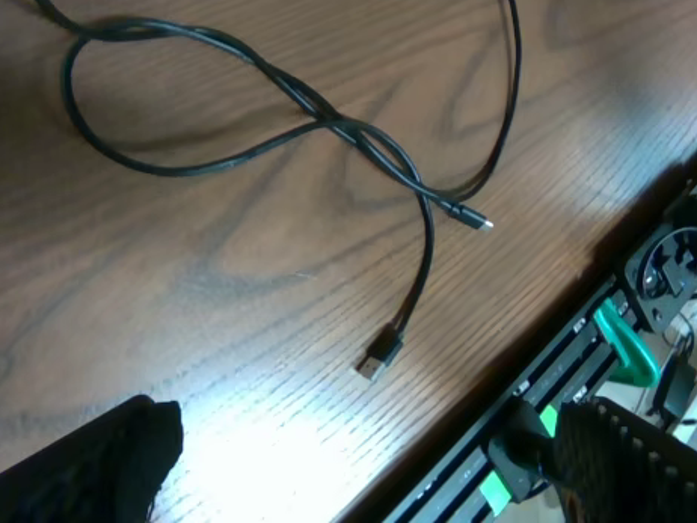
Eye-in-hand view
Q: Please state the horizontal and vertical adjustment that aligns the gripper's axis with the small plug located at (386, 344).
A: Right: 10 mm, down: 116 mm.
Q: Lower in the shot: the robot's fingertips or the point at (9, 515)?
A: The point at (9, 515).
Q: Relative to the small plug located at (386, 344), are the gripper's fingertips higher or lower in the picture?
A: Lower.
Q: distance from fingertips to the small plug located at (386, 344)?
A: Approx. 215 mm.
